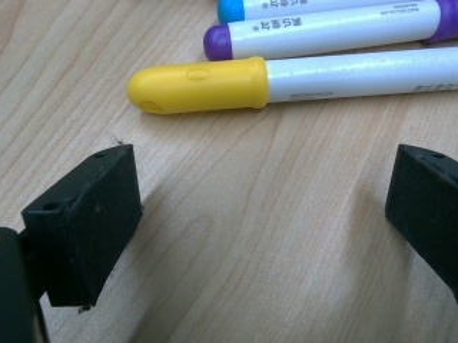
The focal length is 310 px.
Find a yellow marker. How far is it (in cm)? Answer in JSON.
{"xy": [311, 79], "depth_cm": 10.4}
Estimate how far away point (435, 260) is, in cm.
7.0
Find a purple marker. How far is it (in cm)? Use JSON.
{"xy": [369, 29], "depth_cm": 11.5}
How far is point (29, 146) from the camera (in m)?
0.108
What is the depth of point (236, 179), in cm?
10.4
